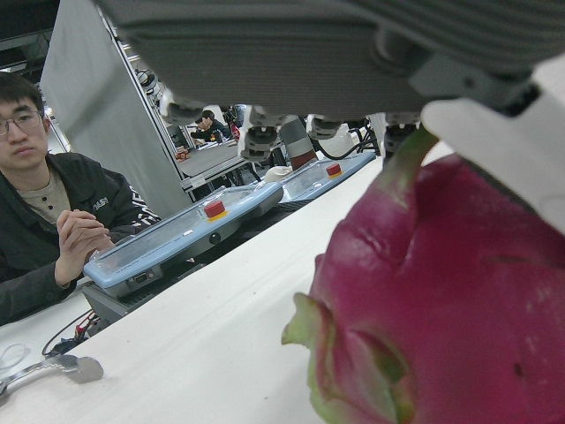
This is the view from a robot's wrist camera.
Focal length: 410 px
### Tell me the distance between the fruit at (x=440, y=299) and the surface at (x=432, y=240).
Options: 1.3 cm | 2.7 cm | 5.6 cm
1.3 cm

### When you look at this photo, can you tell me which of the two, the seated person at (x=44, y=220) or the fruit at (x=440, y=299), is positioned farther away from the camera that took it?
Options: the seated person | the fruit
the seated person

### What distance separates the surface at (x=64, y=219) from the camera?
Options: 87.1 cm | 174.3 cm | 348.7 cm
87.1 cm

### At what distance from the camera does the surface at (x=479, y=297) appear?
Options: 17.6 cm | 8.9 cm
8.9 cm

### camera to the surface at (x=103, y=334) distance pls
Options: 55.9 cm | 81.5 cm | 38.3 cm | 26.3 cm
38.3 cm

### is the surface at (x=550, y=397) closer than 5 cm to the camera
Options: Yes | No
No

